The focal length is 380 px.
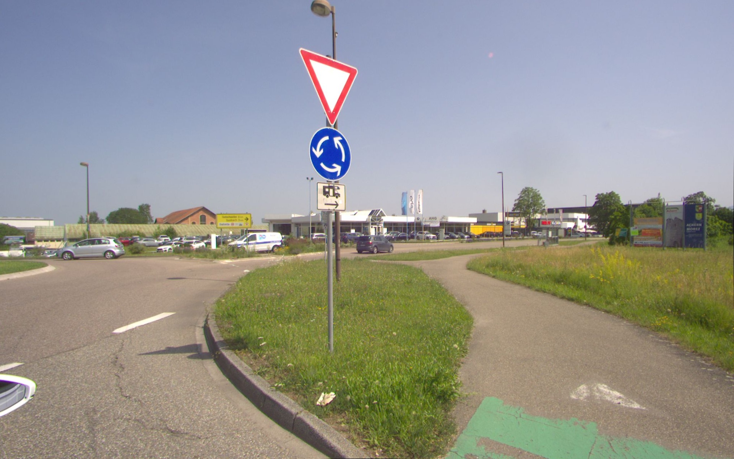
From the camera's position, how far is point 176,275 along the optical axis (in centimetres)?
1391

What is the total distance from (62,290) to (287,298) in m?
6.50

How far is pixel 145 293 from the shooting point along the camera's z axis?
31.6ft

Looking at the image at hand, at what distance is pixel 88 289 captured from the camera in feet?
32.6

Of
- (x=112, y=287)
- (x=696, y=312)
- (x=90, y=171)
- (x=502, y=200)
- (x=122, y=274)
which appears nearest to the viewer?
(x=696, y=312)

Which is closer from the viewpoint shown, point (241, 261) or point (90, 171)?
point (241, 261)

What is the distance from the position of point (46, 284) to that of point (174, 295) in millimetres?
4591

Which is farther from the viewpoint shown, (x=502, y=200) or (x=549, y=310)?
(x=502, y=200)

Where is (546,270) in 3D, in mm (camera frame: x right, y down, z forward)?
(5795, 1047, 12115)

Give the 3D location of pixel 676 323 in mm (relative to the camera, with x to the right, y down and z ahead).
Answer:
(5005, 1360, 6088)

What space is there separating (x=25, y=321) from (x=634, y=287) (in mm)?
11798

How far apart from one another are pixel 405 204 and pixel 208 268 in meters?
46.2

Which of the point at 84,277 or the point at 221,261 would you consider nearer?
the point at 84,277

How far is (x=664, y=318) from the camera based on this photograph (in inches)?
258

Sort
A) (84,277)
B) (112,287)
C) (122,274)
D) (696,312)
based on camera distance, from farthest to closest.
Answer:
1. (122,274)
2. (84,277)
3. (112,287)
4. (696,312)

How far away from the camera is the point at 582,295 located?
28.6ft

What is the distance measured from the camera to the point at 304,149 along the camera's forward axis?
427 centimetres

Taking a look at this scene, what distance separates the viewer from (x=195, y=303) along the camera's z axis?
8590mm

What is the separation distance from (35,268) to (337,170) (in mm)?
16300

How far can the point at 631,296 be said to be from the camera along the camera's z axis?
8057mm

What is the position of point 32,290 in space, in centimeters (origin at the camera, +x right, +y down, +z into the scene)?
(-853, 133, 955)

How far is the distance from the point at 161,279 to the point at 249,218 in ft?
45.3

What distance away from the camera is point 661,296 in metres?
8.38
